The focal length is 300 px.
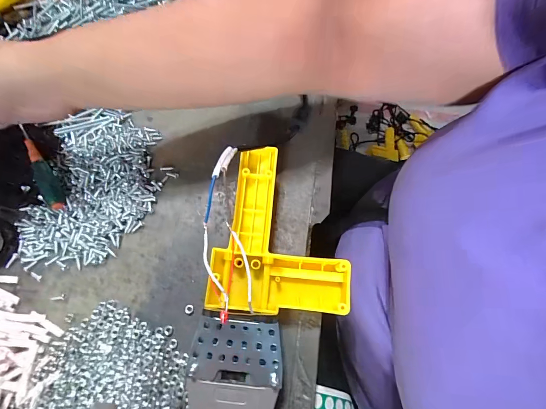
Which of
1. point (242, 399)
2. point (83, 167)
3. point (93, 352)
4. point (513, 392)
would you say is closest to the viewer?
point (513, 392)

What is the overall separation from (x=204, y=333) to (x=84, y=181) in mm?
196

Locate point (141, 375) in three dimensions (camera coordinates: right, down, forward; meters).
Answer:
(-0.105, 0.135, 0.241)

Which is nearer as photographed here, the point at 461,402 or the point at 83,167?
the point at 461,402

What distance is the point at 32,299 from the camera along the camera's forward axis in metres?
0.265

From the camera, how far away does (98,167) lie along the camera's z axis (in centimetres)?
30.7

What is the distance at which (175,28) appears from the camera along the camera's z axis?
0.735 feet

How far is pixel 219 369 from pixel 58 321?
150 mm

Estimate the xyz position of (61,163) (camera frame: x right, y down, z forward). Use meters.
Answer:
(-0.220, -0.043, 0.307)

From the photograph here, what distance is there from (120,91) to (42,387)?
24.1cm

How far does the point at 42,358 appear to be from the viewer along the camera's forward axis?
245 mm

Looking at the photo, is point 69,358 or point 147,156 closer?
point 69,358

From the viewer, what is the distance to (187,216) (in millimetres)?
302

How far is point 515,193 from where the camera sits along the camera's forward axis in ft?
0.585

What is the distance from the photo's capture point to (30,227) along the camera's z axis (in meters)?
0.286

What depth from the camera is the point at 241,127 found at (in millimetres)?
344

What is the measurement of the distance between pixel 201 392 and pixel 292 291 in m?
0.103

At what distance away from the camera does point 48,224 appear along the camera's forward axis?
0.285 m

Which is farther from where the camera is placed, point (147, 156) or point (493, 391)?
point (147, 156)

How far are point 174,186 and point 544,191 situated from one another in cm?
28.9

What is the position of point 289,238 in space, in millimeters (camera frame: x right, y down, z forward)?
(15, 32, 293)

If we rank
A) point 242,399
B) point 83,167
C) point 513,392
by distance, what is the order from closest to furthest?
point 513,392 < point 242,399 < point 83,167
